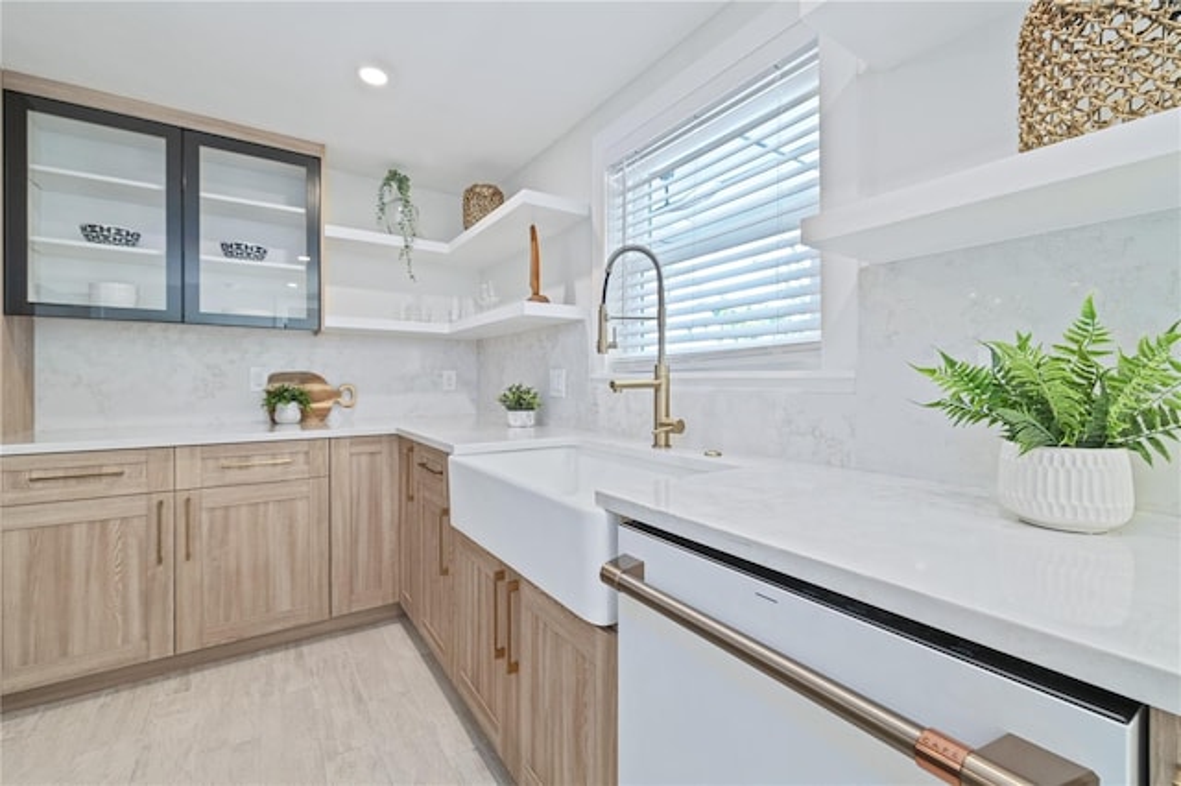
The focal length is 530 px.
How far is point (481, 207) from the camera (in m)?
2.723
